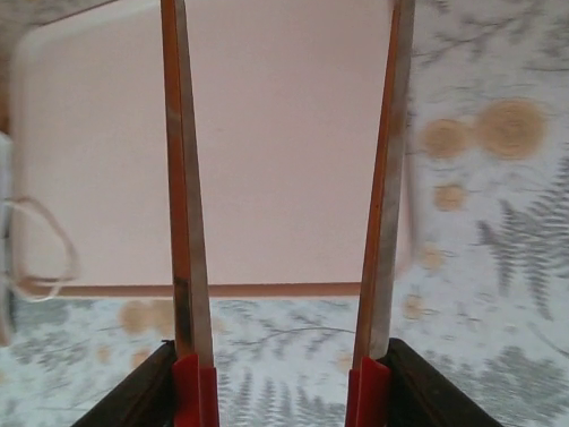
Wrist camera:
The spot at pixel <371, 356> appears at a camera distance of 0.085 meters.
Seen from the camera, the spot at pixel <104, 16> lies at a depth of 0.415 meters.
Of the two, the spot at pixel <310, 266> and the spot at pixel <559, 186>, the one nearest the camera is the spot at pixel <559, 186>.
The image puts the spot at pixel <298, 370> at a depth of 0.327 meters.
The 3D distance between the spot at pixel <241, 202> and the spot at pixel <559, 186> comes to 0.217 meters.
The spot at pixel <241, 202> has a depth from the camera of 0.350 meters.
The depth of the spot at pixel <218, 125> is 0.362 meters.
